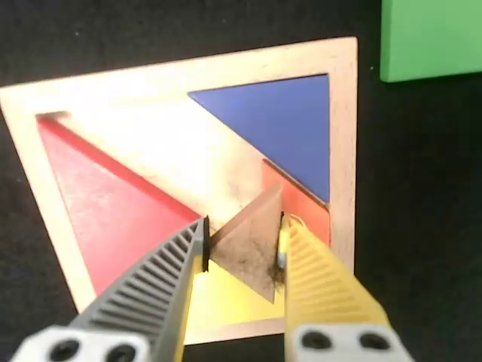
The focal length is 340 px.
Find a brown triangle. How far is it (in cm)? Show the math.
Pixel: (249, 253)
Edges: (210, 238), (277, 243)
Span in the image = √((277 − 210)² + (243 − 238)²) = 67 px
Actual span ≈ 2.3 cm
Distance = focal length × actual span ÷ span in the image = 340 × 2.3 ÷ 67 = 11.7 cm
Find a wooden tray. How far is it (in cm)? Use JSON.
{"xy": [343, 150], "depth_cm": 12.7}
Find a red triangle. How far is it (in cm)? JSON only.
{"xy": [105, 203], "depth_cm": 13.5}
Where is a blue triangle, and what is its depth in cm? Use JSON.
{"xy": [283, 121], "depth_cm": 12.0}
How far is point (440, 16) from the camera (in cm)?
10.8
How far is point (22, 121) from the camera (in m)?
0.121
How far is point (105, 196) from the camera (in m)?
0.134
